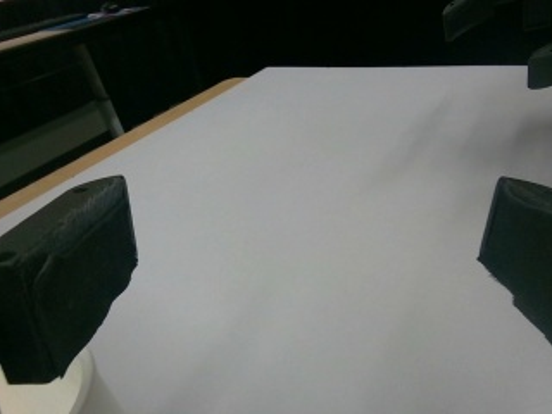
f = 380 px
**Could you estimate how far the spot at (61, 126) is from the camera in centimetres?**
Roughly 167.3 centimeters from the viewpoint.

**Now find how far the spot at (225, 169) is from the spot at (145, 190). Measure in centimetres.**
About 8.3 centimeters, straight-line.

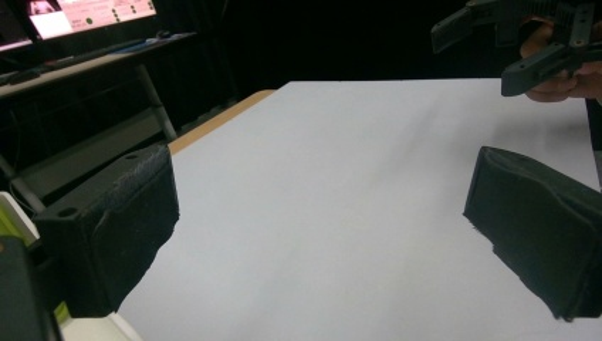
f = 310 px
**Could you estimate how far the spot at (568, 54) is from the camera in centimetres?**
Roughly 21.8 centimeters from the viewpoint.

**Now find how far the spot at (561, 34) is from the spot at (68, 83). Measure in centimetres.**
About 121.3 centimeters, straight-line.

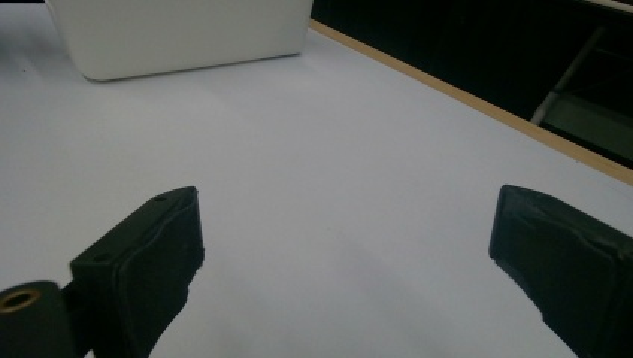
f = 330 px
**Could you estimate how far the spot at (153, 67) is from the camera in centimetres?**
Roughly 32.7 centimeters from the viewpoint.

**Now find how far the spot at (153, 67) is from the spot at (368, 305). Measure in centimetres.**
About 30.4 centimeters, straight-line.

